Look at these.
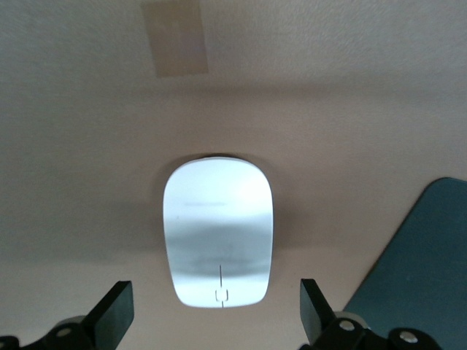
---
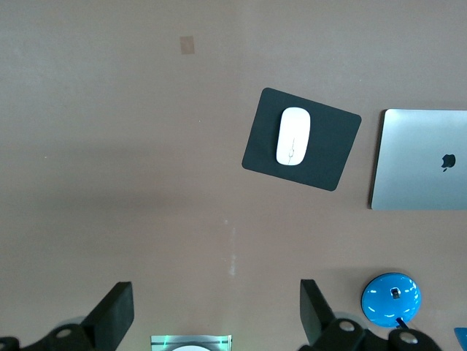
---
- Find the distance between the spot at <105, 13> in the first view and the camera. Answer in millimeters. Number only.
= 118
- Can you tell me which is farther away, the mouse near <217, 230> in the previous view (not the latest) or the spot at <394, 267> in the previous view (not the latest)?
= spot at <394, 267> in the previous view (not the latest)
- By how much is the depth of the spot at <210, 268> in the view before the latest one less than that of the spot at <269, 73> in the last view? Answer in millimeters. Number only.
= 359
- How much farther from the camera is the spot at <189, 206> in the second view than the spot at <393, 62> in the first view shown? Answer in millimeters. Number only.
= 458
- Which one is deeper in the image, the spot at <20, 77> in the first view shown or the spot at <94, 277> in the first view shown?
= spot at <94, 277> in the first view shown
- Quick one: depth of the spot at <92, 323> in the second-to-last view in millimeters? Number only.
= 114
